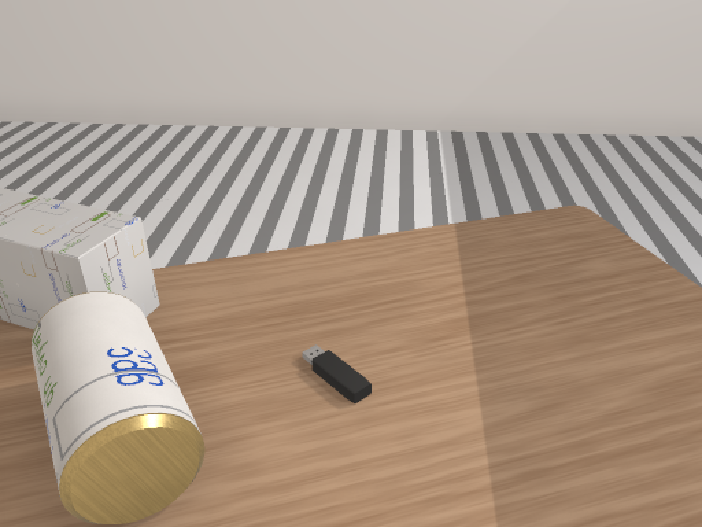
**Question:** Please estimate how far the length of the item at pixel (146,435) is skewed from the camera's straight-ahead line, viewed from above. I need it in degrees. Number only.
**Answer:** 30

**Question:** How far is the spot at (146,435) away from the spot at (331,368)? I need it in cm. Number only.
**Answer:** 13.3

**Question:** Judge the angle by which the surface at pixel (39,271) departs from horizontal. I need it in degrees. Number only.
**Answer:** 90

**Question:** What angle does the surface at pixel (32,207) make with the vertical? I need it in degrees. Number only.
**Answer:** 90

